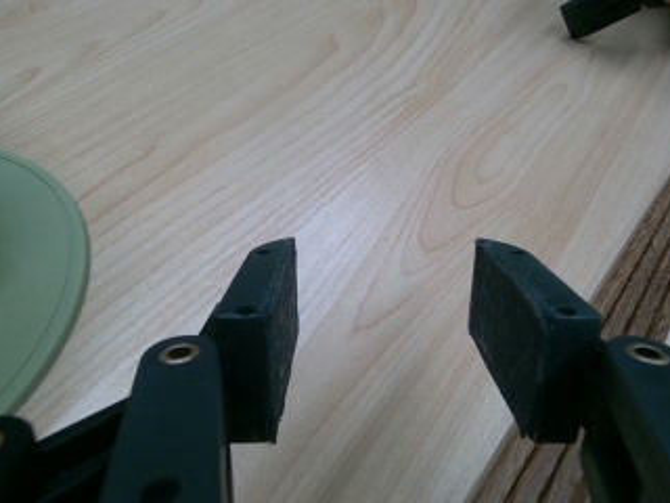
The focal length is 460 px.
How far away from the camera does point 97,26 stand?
10.62 inches

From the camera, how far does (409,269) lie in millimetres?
177

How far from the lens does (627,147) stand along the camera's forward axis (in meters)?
0.230

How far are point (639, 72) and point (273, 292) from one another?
11.81 inches

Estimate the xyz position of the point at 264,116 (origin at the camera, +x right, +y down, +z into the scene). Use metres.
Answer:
(-0.035, -0.068, 0.228)

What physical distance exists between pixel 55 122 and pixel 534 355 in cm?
23.2

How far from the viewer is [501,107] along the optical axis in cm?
24.3

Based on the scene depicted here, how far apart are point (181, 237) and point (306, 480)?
0.333 feet

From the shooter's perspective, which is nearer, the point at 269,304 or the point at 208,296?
the point at 269,304

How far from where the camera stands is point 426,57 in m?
0.269

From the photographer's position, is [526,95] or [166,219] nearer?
[166,219]

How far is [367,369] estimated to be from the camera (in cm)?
15.2

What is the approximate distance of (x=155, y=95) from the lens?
0.233 meters

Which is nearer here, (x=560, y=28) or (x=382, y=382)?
(x=382, y=382)

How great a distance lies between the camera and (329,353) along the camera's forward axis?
155mm

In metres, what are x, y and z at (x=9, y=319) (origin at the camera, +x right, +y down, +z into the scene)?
(-0.108, 0.023, 0.151)

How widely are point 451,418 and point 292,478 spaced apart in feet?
0.172
